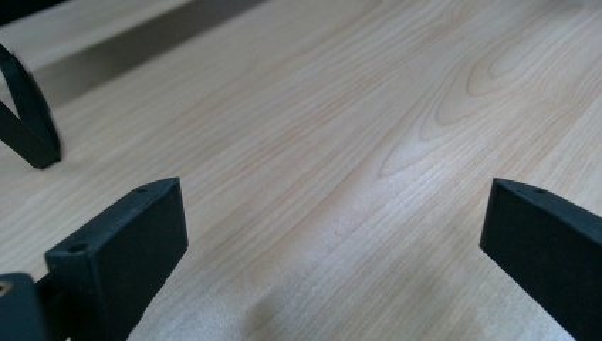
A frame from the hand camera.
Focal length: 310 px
Q: How far does the camera sit from the surface at [438, 157]? No need to be exact.
A: 5 in.
Q: How far does the camera sit from the surface at [195, 267]? No need to be exact.
A: 4 in.
Q: How far does the camera sit from the surface at [507, 98]? No need to be exact.
A: 5 in.
Q: How far does the camera sit from the surface at [517, 131]? No need to be exact.
A: 5 in.
Q: How far does the camera sit from the surface at [460, 269]? No need to be exact.
A: 4 in.
Q: How far does the camera sit from the surface at [456, 83]? No need to be exact.
A: 6 in.
Q: How far is the surface at [208, 17] from me, looking through this camera? No need to be exact.
A: 9 in.
Q: Now find how far the surface at [195, 267] is from the surface at [456, 83]. No need to be exact.
A: 5 in.
